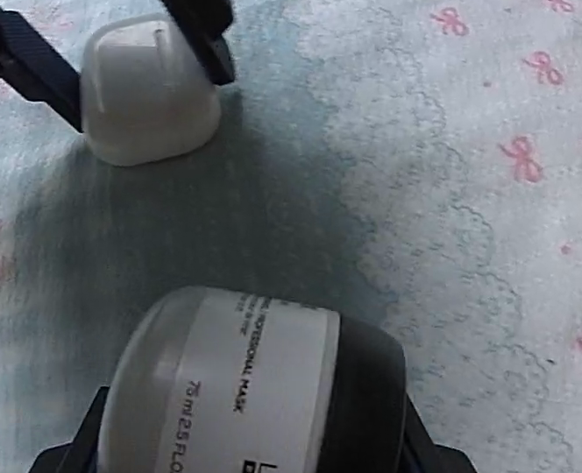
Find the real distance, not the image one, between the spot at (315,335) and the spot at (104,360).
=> 7 centimetres
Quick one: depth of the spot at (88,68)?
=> 16 centimetres
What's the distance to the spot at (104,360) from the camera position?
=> 14 centimetres
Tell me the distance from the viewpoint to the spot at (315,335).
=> 9 centimetres
